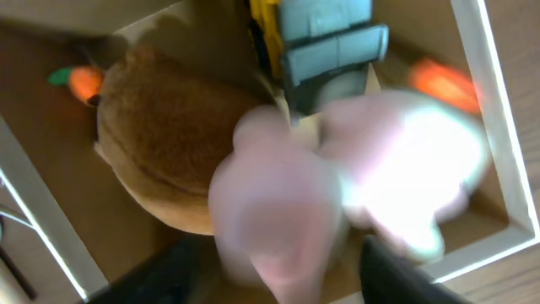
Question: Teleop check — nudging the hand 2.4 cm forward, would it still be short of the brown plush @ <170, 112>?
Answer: Yes.

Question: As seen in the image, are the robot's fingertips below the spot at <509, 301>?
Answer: No.

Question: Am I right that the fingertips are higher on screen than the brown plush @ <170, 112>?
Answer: No.

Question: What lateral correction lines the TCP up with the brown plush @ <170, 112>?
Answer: 4.6 cm left, approximately.

